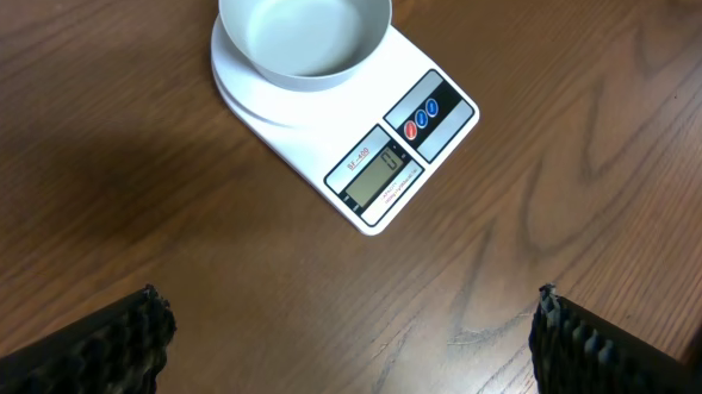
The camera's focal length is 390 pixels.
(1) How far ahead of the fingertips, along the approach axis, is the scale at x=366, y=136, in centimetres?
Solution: 23.0 centimetres
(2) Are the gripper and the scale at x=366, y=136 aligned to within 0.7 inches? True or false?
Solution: False
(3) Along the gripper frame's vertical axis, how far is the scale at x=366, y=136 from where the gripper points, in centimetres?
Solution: Down 3.6 centimetres
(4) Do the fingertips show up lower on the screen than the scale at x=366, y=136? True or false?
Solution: True
